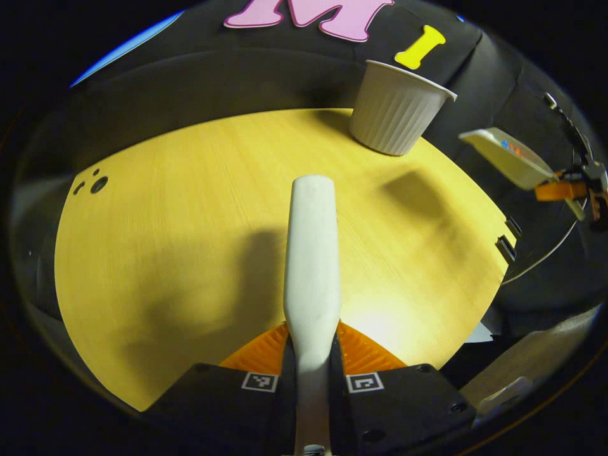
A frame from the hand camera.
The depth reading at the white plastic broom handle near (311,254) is 12.2 centimeters.
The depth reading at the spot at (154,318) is 16.1 centimeters.
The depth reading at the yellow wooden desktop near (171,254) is 20.9 centimeters.
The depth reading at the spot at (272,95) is 38.8 centimeters.
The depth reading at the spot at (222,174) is 29.4 centimeters.
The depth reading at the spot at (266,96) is 38.2 centimeters.
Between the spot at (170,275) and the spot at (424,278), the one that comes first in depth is the spot at (170,275).
